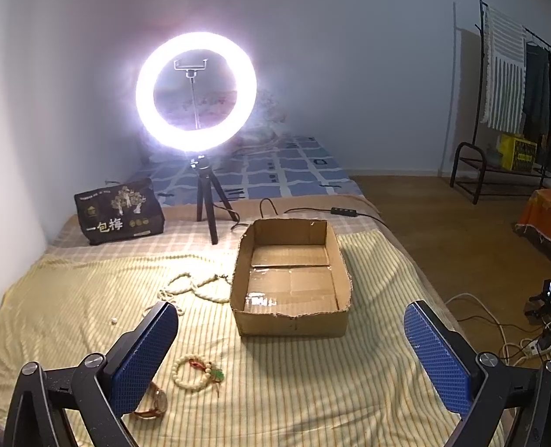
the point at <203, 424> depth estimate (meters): 0.257
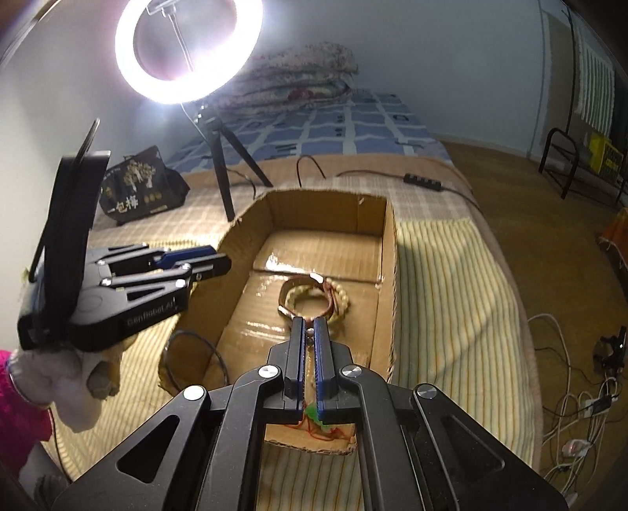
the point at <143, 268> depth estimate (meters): 0.172
